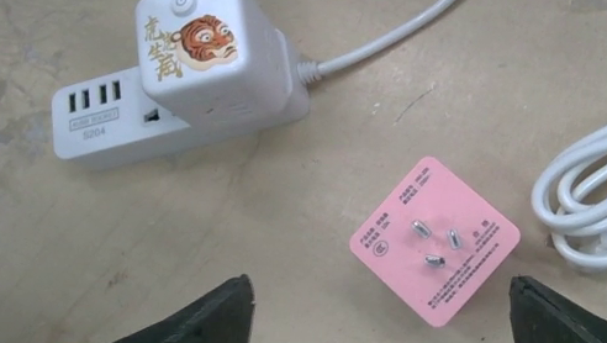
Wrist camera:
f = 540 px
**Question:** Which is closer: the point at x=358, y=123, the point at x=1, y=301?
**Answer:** the point at x=358, y=123

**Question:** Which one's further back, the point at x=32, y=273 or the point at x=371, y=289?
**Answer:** the point at x=32, y=273

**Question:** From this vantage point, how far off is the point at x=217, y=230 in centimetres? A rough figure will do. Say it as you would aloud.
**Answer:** thirty-five centimetres

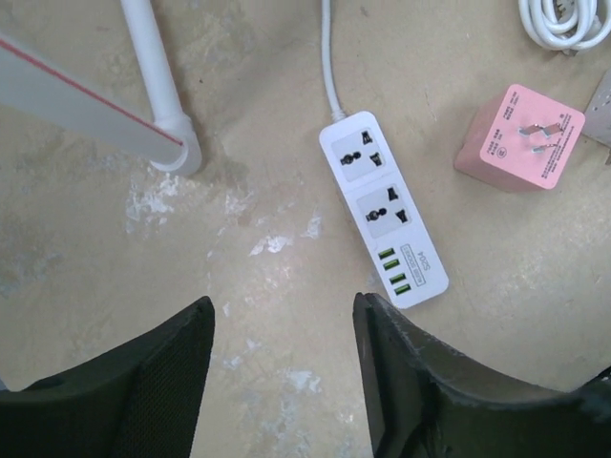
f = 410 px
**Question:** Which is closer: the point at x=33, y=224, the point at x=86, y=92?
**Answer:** the point at x=86, y=92

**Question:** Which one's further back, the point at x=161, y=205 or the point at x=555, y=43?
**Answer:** the point at x=161, y=205

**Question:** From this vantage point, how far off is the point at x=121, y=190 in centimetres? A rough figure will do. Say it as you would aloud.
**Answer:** thirty-eight centimetres

